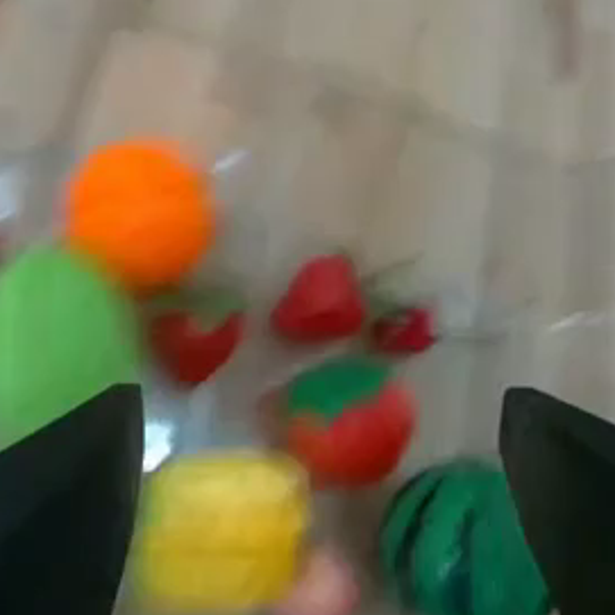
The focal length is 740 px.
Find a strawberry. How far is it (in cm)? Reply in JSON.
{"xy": [321, 312], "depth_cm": 27.3}
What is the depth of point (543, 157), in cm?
36.9
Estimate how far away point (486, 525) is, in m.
0.23
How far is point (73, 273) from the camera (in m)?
0.23
